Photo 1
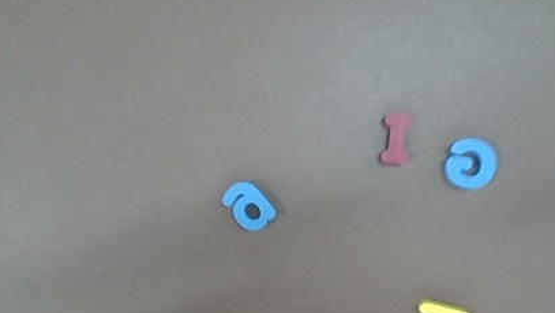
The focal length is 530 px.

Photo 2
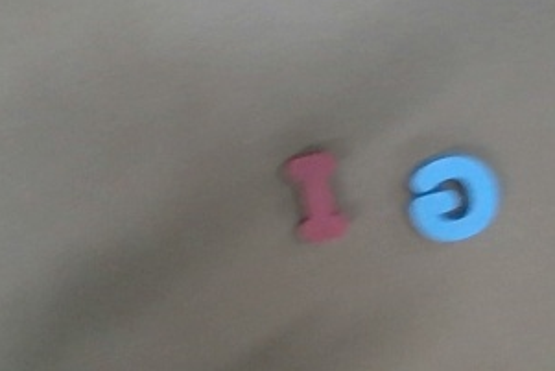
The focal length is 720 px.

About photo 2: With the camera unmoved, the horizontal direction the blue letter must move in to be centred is left.
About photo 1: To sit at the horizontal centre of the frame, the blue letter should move left.
